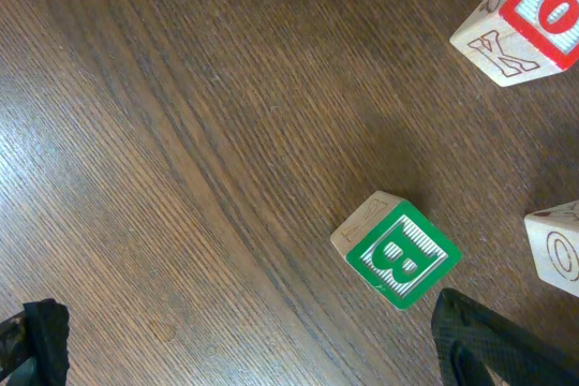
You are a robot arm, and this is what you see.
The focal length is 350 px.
- With depth held fixed, what translation aligns the gripper with the block at 519,36 in cm?
= right by 11.8 and up by 6.8
- The cube at 552,224, left or right of the fingertips, and how much in cm?
= right by 15.4
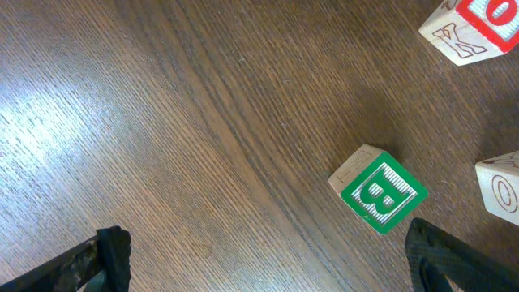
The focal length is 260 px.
- With depth held fixed, what translation aligns the gripper with the block at 471,27 in cm?
= right by 11.8 and up by 6.8
- The cube at 496,169, left or right of the fingertips, and how much in cm?
= right by 15.4
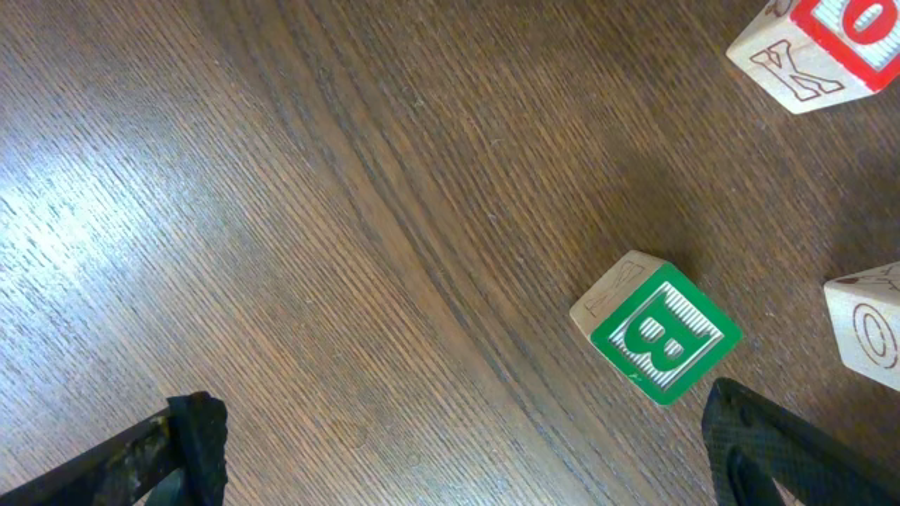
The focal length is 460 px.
- The block at 648,318, left or right of the fingertips, and how much in cm?
= right by 6.8
